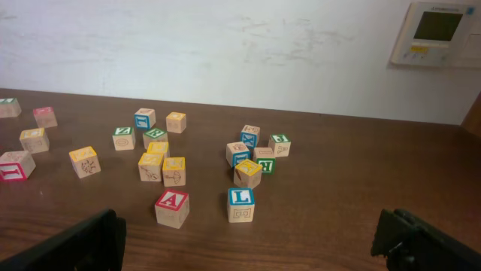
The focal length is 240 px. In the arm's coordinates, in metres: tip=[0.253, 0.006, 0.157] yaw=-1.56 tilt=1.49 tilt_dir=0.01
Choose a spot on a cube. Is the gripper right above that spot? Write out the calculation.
Cube: at (172, 208)
Spot straight below the gripper: below the image
Gap right in the image ≈ -0.069 m
Gap up in the image ≈ 0.135 m
Image right, in the arm's axes = (cos(yaw), sin(yaw)) = (cos(-1.56), sin(-1.56)) = (0.011, -1.000)
Image up, in the arm's axes = (-sin(yaw), cos(yaw)) = (1.000, 0.011)
Move = gap right × image right + gap up × image up = -0.069 × (0.011, -1.000) + 0.135 × (1.000, 0.011) = (0.134, 0.070) m
Target = tip + move = (0.253, 0.006) + (0.134, 0.070) = (0.387, 0.076) m
Length of the move = √(0.134² + 0.070²) = 0.151 m
Lined up (within 0.02 m)? 0.151 ≥ 0.02, so no
